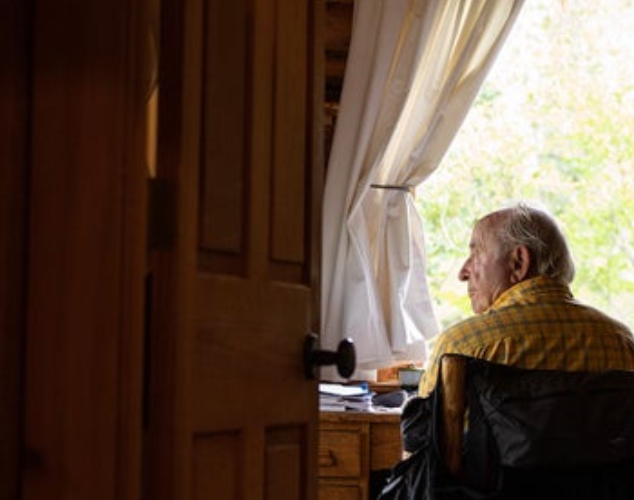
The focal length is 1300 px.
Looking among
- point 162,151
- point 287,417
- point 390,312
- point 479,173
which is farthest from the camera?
point 479,173

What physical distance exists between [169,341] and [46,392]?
0.46 feet

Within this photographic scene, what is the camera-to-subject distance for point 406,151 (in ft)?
13.4

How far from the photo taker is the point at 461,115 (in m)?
4.13

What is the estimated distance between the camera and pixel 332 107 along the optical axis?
4142mm

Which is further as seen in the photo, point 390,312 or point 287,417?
point 390,312

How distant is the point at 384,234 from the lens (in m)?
4.10

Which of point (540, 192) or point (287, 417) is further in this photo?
point (540, 192)

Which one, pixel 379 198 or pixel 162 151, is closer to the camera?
pixel 162 151

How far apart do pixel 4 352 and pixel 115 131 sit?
0.27 m

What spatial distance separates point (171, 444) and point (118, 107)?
372 millimetres

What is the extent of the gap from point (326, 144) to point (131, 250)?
108 inches

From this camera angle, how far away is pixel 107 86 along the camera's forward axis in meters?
1.43

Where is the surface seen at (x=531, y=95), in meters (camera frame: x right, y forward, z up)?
(0.86, 5.16, 0.62)

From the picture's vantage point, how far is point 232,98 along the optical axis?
170 centimetres

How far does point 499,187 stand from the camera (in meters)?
5.08

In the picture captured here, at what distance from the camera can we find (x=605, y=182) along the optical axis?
5166mm

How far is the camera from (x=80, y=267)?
1415 millimetres

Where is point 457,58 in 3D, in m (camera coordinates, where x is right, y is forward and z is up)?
(0.44, 4.12, 0.60)

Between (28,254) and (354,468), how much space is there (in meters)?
2.08

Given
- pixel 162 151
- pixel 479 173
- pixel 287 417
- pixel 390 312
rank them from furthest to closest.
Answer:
pixel 479 173 > pixel 390 312 > pixel 287 417 > pixel 162 151

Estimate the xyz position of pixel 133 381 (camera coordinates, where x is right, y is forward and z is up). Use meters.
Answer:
(-0.20, 1.40, -0.14)

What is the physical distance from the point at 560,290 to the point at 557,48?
7.43ft
